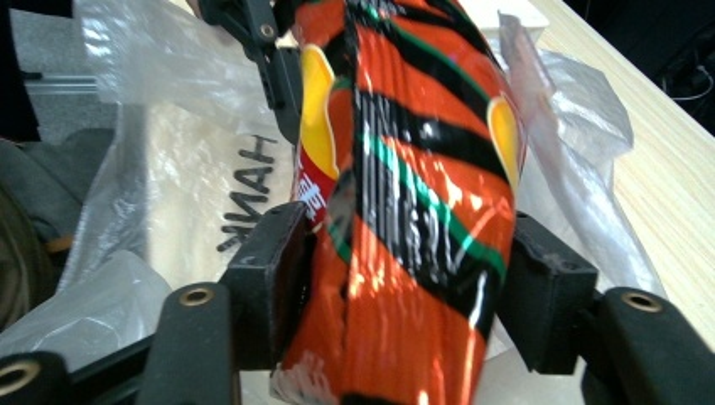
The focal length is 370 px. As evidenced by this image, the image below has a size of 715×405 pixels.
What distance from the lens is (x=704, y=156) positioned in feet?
1.304

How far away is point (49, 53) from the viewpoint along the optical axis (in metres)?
1.152

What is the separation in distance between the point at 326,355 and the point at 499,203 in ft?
0.144

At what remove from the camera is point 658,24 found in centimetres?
108.6

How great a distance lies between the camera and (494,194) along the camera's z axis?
0.226 feet

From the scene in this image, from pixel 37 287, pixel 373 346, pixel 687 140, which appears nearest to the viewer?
pixel 373 346

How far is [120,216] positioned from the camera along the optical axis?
250 mm

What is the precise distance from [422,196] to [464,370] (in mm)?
31

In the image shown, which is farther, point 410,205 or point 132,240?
point 132,240

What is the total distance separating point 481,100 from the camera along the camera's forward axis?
7.4cm

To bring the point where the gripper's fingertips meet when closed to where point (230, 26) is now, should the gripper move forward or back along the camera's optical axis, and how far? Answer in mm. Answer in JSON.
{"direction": "forward", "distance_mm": 40}

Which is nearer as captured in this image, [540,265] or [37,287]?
[540,265]

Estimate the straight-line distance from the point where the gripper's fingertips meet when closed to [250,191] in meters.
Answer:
0.183

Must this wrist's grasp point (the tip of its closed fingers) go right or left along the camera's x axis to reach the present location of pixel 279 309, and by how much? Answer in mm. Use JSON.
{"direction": "left", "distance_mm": 24}

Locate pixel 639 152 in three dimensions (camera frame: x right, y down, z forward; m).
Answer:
(0.297, -0.052, 0.381)

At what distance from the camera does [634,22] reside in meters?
1.131

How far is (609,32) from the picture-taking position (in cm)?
119.6

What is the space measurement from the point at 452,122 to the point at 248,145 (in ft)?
0.827

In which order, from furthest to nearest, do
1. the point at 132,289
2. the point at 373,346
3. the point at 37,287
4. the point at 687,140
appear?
1. the point at 687,140
2. the point at 37,287
3. the point at 132,289
4. the point at 373,346

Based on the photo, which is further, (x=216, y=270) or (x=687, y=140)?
(x=687, y=140)

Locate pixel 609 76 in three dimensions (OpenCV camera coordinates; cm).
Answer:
(32.2, -16.0, 46.4)

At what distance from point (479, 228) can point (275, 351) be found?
4.7 centimetres

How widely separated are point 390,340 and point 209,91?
309mm

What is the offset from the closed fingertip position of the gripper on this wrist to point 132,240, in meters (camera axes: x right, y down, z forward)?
(-0.156, 0.019, 0.127)

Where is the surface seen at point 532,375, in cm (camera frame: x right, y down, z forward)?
(10.9, 10.8, 22.6)

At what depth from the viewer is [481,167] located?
0.070m
